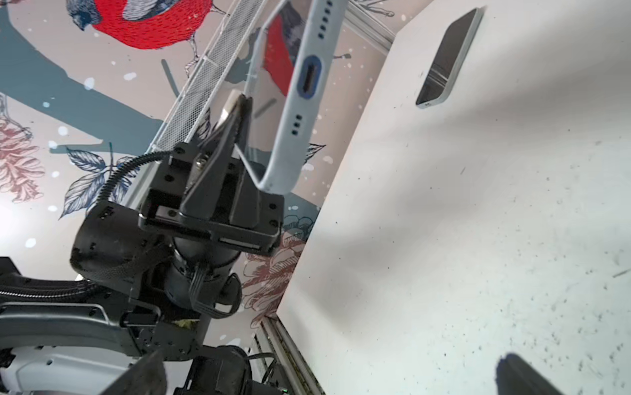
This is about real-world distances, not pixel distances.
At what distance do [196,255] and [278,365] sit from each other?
14.68 inches

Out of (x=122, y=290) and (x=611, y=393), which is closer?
(x=611, y=393)

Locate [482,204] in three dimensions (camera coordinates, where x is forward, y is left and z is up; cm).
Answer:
(32.3, -16.4, -0.6)

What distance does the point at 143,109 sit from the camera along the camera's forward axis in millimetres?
737

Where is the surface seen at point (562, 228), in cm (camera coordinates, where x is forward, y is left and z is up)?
(24.0, -18.1, -2.1)

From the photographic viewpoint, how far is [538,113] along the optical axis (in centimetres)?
30.6

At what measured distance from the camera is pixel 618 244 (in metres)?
0.20

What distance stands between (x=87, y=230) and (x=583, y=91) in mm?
425

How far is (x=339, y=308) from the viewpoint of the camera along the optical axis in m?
0.49

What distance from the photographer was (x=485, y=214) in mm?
314

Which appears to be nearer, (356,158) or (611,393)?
(611,393)

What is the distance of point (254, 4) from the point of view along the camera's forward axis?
740 mm

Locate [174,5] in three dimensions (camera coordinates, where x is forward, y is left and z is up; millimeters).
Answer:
(753, 316, 407)

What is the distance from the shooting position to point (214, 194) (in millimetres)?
228

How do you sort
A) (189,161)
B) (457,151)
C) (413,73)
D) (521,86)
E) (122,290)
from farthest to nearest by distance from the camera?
(413,73) → (457,151) → (521,86) → (122,290) → (189,161)

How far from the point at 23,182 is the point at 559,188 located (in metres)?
0.86

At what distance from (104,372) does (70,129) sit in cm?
49.8

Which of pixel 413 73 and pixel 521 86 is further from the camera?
pixel 413 73

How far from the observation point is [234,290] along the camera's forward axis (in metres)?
0.33

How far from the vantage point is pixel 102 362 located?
1.349 ft

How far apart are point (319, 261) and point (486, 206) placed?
1.230 ft

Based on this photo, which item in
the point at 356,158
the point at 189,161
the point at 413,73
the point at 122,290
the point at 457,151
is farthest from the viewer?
the point at 356,158

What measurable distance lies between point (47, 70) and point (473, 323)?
2.793 feet
